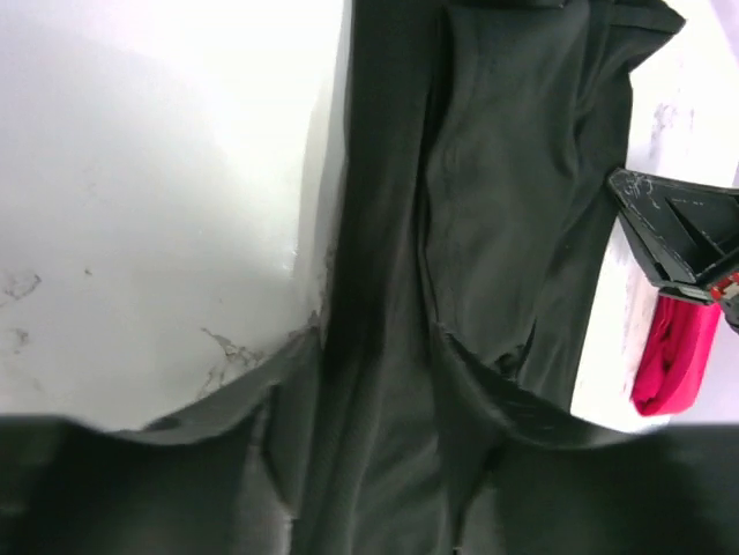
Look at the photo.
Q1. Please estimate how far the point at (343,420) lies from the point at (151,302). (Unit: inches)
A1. 3.3

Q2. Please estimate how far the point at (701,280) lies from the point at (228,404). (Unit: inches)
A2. 11.3

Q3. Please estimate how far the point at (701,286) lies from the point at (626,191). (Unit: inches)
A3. 2.8

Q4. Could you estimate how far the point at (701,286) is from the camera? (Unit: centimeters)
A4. 26.6

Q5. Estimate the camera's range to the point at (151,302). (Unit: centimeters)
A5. 11.4

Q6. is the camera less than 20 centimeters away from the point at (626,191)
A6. no

